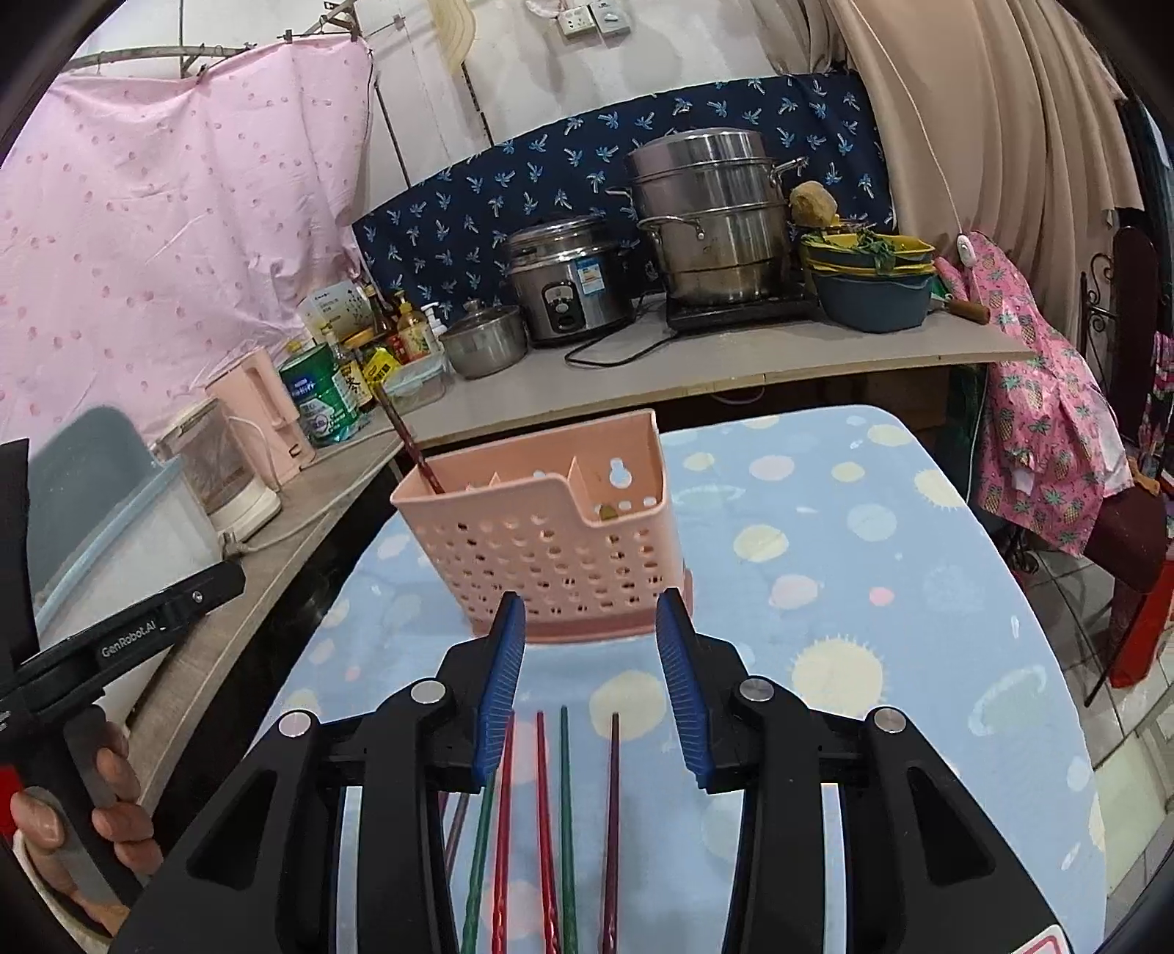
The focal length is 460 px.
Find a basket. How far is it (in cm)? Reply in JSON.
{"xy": [523, 514], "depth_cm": 27.7}
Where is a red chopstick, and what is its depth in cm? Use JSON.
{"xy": [544, 796], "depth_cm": 23.4}
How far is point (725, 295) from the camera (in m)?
0.722
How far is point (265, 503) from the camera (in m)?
0.578
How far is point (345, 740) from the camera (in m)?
0.066
